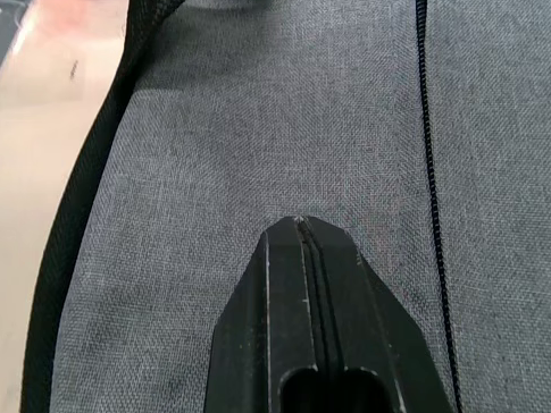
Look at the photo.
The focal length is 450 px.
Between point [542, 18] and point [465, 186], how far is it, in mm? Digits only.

57

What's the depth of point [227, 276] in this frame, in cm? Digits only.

9.9

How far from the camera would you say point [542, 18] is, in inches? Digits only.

4.6

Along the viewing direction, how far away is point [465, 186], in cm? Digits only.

9.8

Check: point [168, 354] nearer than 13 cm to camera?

Yes.

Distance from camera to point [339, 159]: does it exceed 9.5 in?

No.

